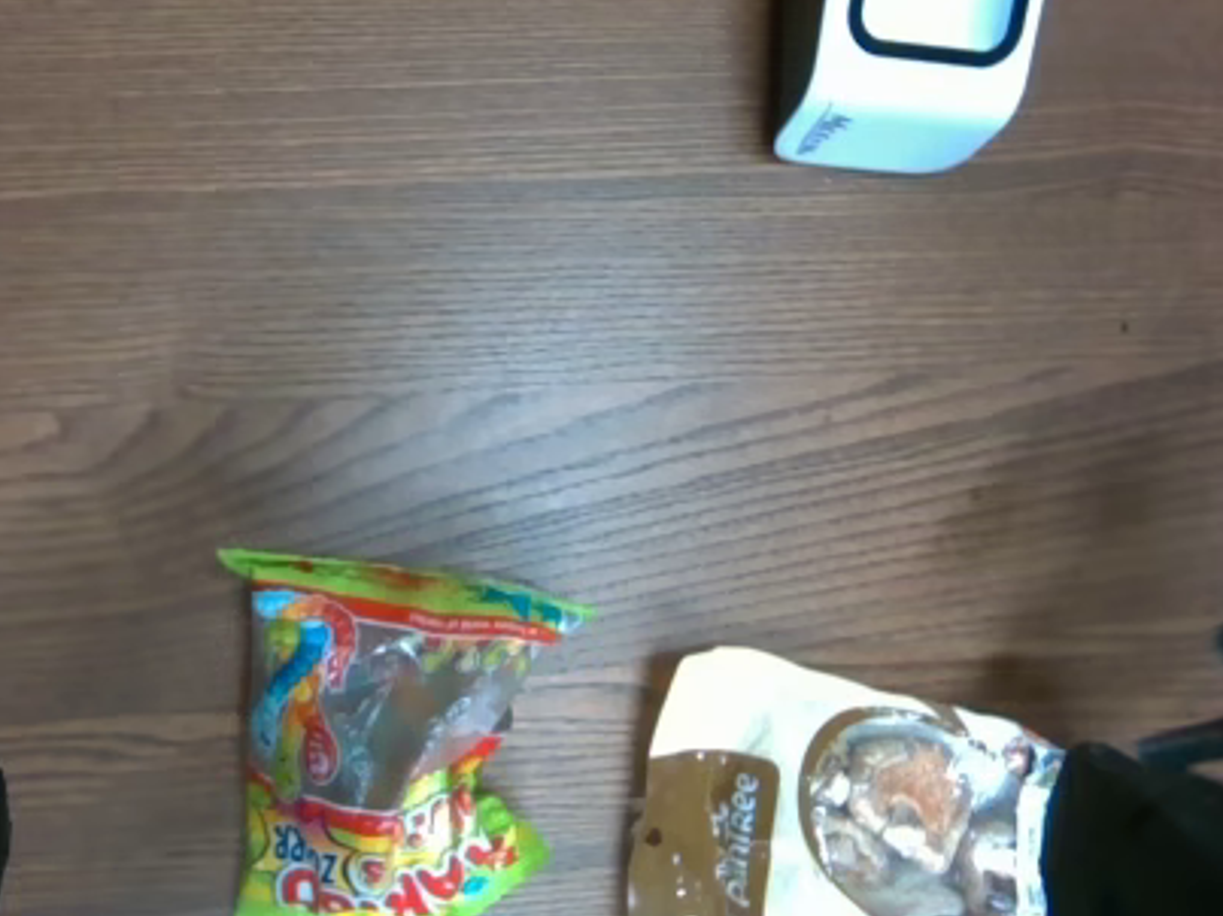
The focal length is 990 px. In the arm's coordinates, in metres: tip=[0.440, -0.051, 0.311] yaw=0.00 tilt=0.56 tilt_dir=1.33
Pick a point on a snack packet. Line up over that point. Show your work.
Snack packet: pixel (396, 647)
Spot straight below the gripper: (398, 596)
Offset right in the picture: about -0.001 m
Offset up in the picture: about -0.019 m
Picture right, in the arm's axes = (cos(yaw), sin(yaw)) = (cos(0.00), sin(0.00)) = (1.000, 0.000)
Picture up, in the arm's axes = (-sin(yaw), cos(yaw)) = (0.000, 1.000)
Move = offset right * picture right + offset up * picture up = -0.001 * (1.000, 0.000) + (-0.019) * (0.000, 1.000) = (-0.001, -0.019) m
Goal = tip + move = (0.440, -0.051) + (-0.001, -0.019) = (0.439, -0.070) m
Length of the move = sqrt((-0.001)^2 + (-0.019)^2) = 0.019 m
Already lined up (within 0.02 m)? 0.019 < 0.02, so yes
